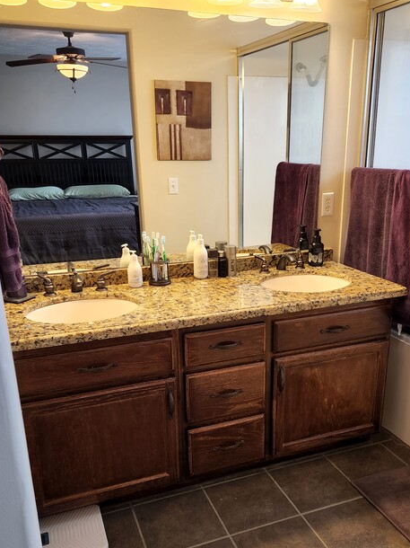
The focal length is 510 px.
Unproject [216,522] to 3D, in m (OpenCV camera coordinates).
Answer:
(0.05, 1.02, 2.03)

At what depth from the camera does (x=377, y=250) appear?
255 centimetres

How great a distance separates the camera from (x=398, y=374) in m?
2.54

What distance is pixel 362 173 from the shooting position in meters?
2.61

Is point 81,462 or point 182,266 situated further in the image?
point 182,266

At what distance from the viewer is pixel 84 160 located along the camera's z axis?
2.29 meters

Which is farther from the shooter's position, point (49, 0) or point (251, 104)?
point (251, 104)

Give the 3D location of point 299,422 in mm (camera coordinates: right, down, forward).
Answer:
(439, 692, 2321)

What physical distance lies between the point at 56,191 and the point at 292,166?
117 cm

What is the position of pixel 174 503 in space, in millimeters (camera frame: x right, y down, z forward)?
(-133, 993, 2150)

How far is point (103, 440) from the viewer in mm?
1986

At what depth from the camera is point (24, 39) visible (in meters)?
2.12

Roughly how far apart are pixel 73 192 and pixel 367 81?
1565mm

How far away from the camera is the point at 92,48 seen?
220cm

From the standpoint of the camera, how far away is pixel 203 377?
2082mm

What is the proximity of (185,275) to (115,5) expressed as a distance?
45.5 inches

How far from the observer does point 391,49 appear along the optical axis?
2588mm

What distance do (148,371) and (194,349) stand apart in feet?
0.66

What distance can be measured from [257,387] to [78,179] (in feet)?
3.95

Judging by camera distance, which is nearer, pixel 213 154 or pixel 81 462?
pixel 81 462

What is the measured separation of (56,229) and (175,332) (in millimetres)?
743
